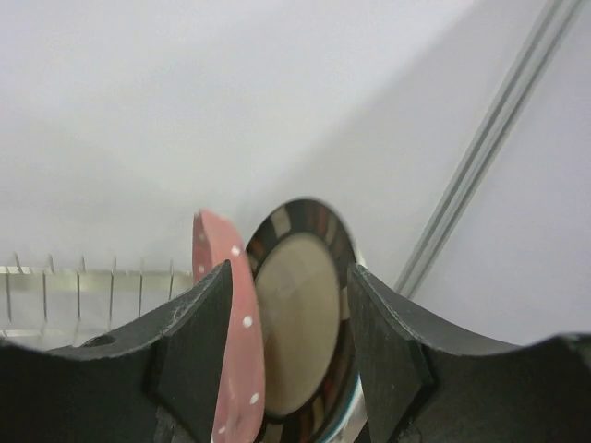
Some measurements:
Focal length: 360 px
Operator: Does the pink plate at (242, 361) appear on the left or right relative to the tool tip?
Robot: To bring the tool in line with the pink plate at (242, 361), nudge it left.
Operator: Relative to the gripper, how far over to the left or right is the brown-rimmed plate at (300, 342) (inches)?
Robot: The TCP must translate sideways to align with the brown-rimmed plate at (300, 342), by 0.3 inches to the right.
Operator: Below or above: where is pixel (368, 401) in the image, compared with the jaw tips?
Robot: Pixel (368, 401) appears below the jaw tips in the image.
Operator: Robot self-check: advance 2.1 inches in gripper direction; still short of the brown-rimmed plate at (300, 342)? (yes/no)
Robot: No
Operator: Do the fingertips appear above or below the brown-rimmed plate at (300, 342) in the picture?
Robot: The fingertips appear above the brown-rimmed plate at (300, 342) in the picture.
